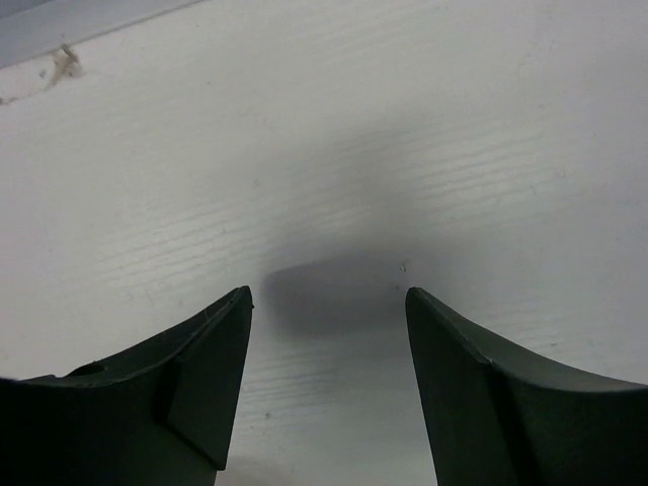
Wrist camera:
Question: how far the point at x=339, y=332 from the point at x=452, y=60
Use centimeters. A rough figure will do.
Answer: 11 cm

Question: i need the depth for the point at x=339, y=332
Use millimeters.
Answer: 160 mm

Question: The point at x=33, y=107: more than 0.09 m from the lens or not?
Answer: yes

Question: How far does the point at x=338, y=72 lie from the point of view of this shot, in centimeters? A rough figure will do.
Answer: 15 cm

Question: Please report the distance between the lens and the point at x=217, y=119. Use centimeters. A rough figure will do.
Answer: 16 cm

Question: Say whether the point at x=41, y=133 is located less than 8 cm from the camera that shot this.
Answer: no

